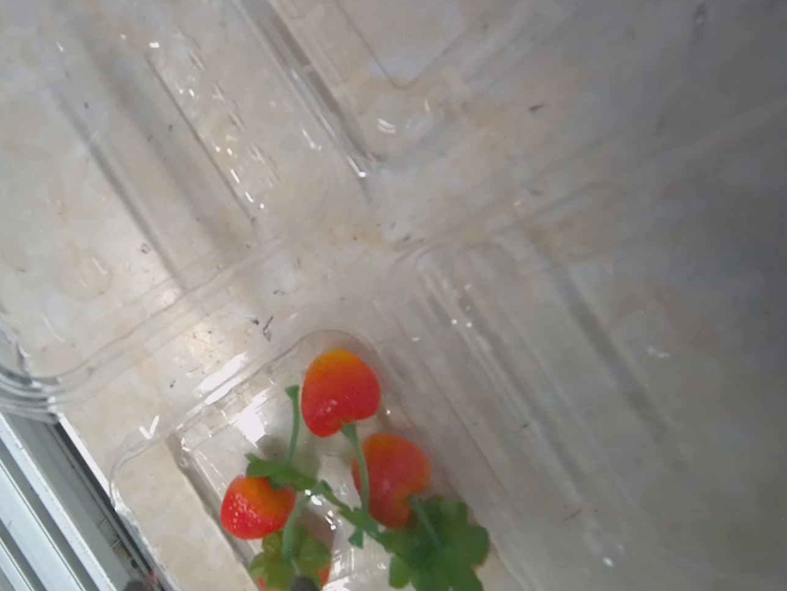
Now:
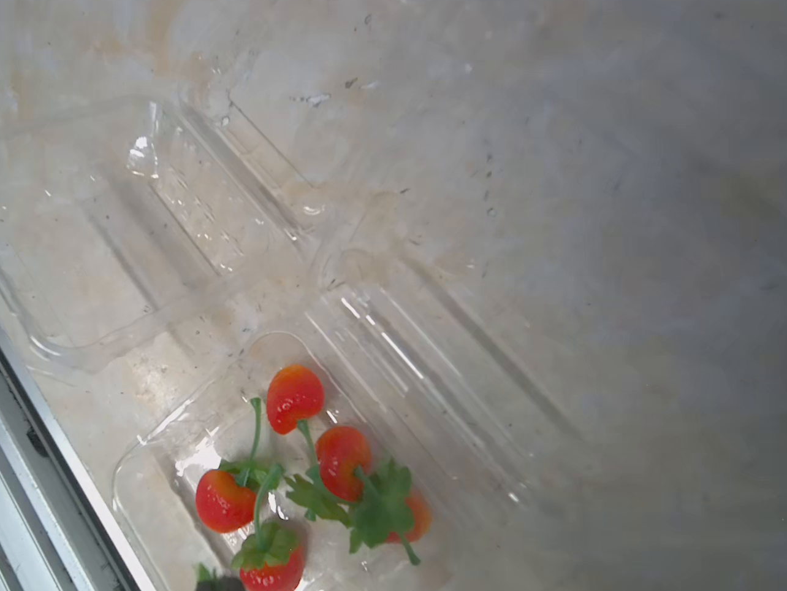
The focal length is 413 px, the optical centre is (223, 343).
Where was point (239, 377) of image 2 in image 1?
[266, 349]
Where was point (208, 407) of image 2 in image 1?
[227, 388]
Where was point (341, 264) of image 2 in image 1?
[421, 216]
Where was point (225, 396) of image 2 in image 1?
[248, 374]
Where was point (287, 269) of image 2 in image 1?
[343, 215]
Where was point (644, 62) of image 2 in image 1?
out of view
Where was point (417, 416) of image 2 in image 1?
[490, 425]
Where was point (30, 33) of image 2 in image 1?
out of view
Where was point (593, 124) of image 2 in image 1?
out of view
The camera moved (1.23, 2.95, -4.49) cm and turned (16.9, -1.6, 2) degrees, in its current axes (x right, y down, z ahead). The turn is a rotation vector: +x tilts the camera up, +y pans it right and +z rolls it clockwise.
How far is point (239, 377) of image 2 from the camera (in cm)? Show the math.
Match in image 1: (266, 349)
Lens distortion: small
Corrected for the turn = (266, 349) rotated by (-16.9, 1.6, -2) degrees = (283, 473)
Parallax in y = 473 - 377 = 96 px
Pixels from centre = 473 - 343 = 130 px
Depth = (focal length * move down - pixels from centre * move ahead) / parallax = (413 * 2.95 - 130 * (-4.49)) / 96 = (1218.35 - (-583.7)) / 96 = 1802.05 / 96 = 18.8 cm
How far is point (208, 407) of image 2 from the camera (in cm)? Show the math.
Match in image 1: (227, 388)
Lens distortion: small
Corrected for the turn = (227, 388) rotated by (-16.9, 1.6, -2) degrees = (243, 519)
Parallax in y = 519 - 407 = 112 px
Pixels from centre = 519 - 343 = 176 px
Depth = (focal length * move down - pixels from centre * move ahead) / parallax = (413 * 2.95 - 176 * (-4.49)) / 112 = (1218.35 - (-790.24)) / 112 = 2008.59 / 112 = 17.9 cm
